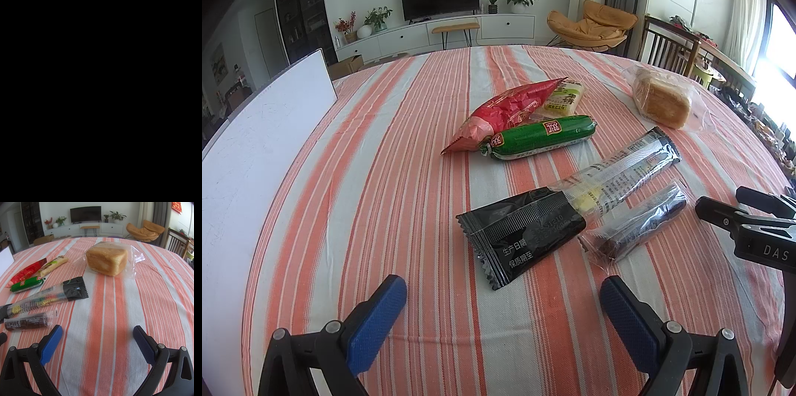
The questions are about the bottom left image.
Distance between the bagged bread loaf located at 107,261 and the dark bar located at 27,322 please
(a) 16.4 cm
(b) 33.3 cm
a
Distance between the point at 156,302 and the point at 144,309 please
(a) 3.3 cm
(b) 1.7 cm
a
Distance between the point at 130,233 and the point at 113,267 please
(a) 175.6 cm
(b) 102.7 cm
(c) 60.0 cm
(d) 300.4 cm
a
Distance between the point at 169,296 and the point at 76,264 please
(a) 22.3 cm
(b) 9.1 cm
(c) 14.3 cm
a
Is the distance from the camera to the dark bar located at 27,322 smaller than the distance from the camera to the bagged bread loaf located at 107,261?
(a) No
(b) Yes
b
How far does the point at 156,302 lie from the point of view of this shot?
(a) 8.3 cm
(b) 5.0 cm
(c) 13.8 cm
c
